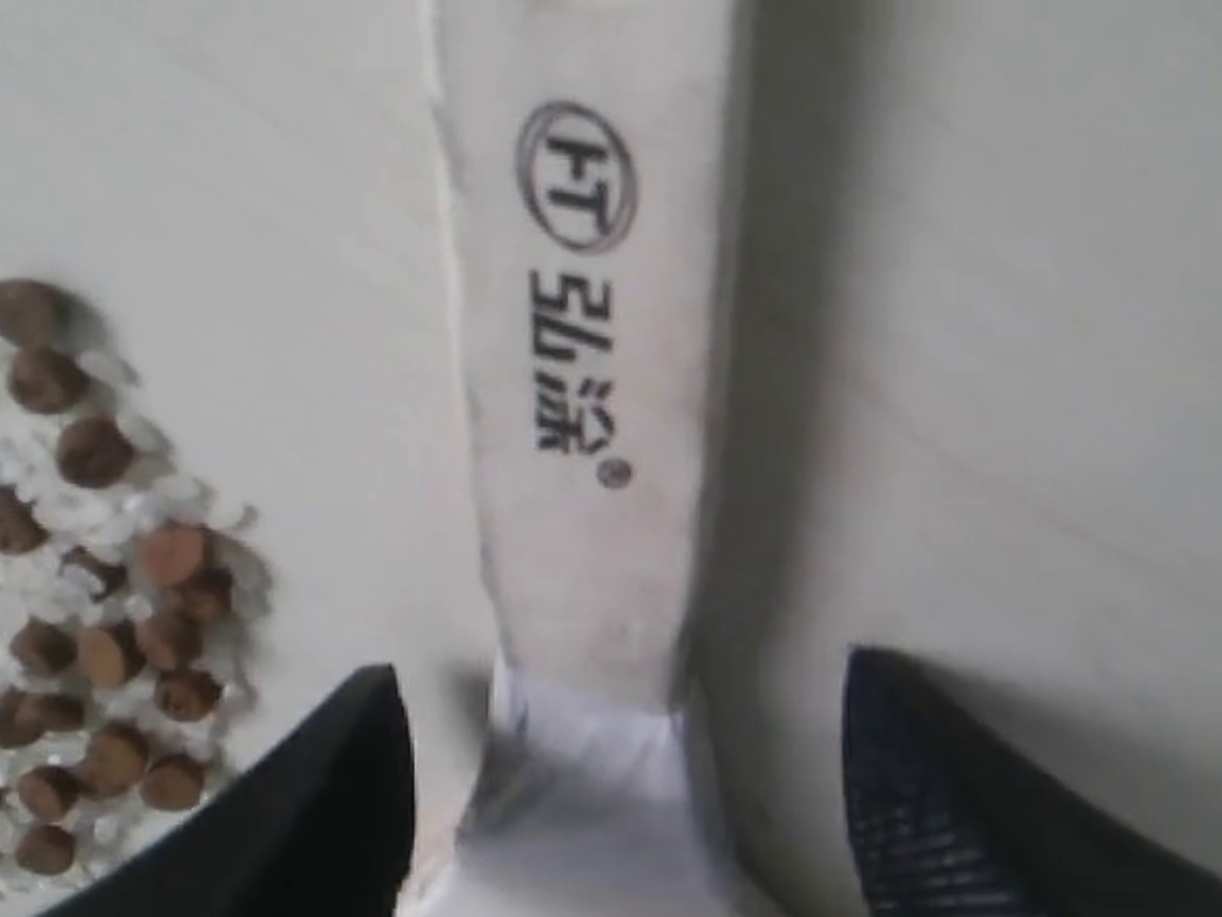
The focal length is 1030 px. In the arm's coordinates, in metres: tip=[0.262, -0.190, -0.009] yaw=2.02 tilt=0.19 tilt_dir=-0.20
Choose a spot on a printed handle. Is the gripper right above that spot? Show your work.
Printed handle: pixel (589, 316)
Spot straight below the gripper: (631, 734)
Gap right in the picture ≈ -0.004 m
Gap up in the picture ≈ 0.052 m
Picture right, in the arm's axes = (cos(yaw), sin(yaw)) = (cos(2.02), sin(2.02)) = (-0.434, 0.901)
Picture up, in the arm's axes = (-sin(yaw), cos(yaw)) = (-0.901, -0.434)
Move = gap right × picture right + gap up × picture up = -0.004 × (-0.434, 0.901) + 0.052 × (-0.901, -0.434) = (-0.045, -0.026) m
New position = tip + move = (0.262, -0.190) + (-0.045, -0.026) = (0.217, -0.216) m
Length of the move = √((-0.045)² + (-0.026)²) = 0.052 m
Lined up (within 0.02 m)? 0.052 ≥ 0.02, so no
